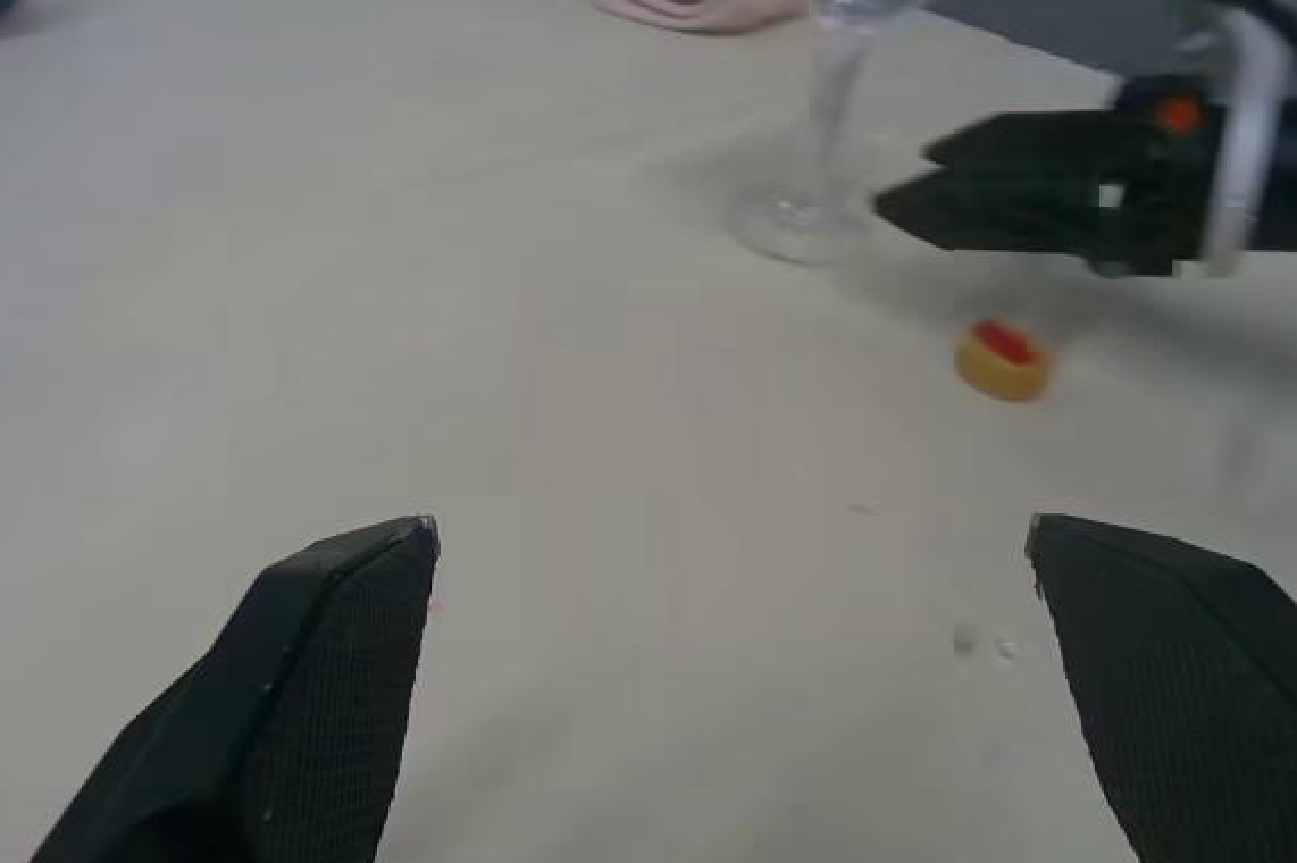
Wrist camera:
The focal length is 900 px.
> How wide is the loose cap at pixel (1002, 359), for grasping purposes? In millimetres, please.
31 mm.
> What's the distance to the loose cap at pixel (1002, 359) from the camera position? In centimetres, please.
29.8 cm.
